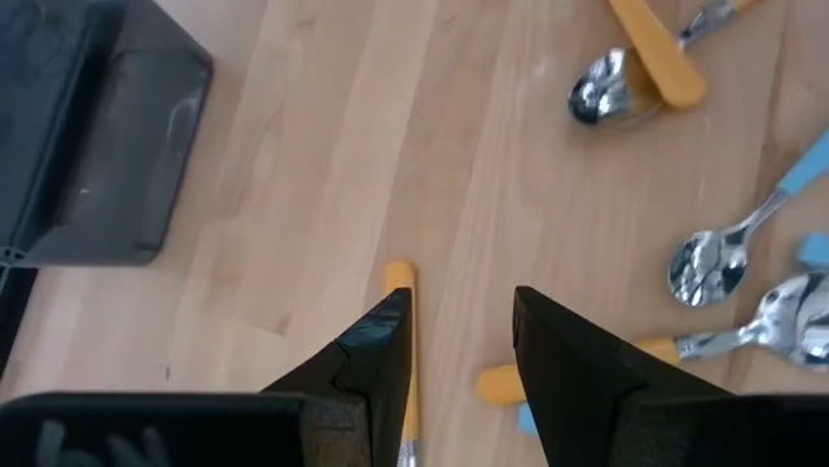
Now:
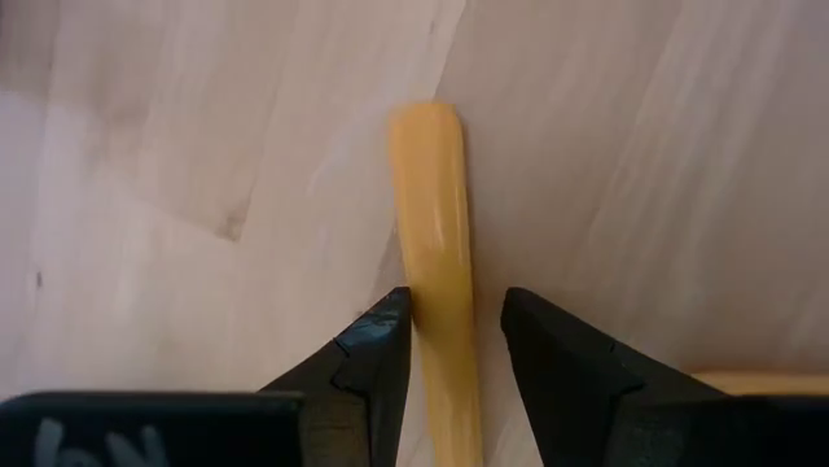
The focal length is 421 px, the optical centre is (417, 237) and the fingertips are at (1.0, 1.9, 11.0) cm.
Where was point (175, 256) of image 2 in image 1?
[249, 348]
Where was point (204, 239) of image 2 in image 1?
[266, 336]
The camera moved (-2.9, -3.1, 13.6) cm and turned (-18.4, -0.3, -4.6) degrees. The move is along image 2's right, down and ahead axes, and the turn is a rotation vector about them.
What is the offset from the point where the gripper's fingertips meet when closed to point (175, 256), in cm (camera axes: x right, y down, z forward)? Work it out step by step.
In image 1: (249, 348)
Lens distortion: small
With the camera's turn undone = (249, 348) rotated by (18.4, 0.3, 4.6) degrees = (253, 197)
Disparity in x = 253 - 175 = 78 px
Pixels from centre = 253 - 417 = -164 px
Depth = (focal length * move right - pixels from centre * move ahead) / disparity = (421 * (-2.9) - (-164) * 13.6) / 78 = (-1220.9 - (-2230.4)) / 78 = 1009.5 / 78 = 12.9 cm
Right of the camera = (x - centre x) * depth / focal length = (175 - 417) * 12.9 / 421 = -7.4 cm
Down from the camera = (y - centre y) * depth / focal length = (256 - 237) * 12.9 / 421 = 0.6 cm
Offset = (right, down, depth) - fingertips = (-7.4, 0.6, 12.9) - (1.0, 1.9, 11.0) = (-8.4, -1.3, 1.9) cm
Between the fingers? no
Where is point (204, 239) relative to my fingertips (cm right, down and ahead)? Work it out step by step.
In image 1: (266, 336)
Lens distortion: small
With the camera's turn undone = (266, 336) rotated by (18.4, 0.3, 4.6) degrees = (269, 187)
Disparity in x = 269 - 204 = 65 px
Pixels from centre = 269 - 417 = -148 px
Depth = (focal length * move right - pixels from centre * move ahead) / disparity = (421 * (-2.9) - (-148) * 13.6) / 65 = (-1220.9 - (-2012.8)) / 65 = 791.9 / 65 = 12.2 cm
Right of the camera = (x - centre x) * depth / focal length = (204 - 417) * 12.2 / 421 = -6.2 cm
Down from the camera = (y - centre y) * depth / focal length = (239 - 237) * 12.2 / 421 = 0.1 cm
Offset = (right, down, depth) - fingertips = (-6.2, 0.1, 12.2) - (1.0, 1.9, 11.0) = (-7.2, -1.8, 1.2) cm
Between the fingers? no
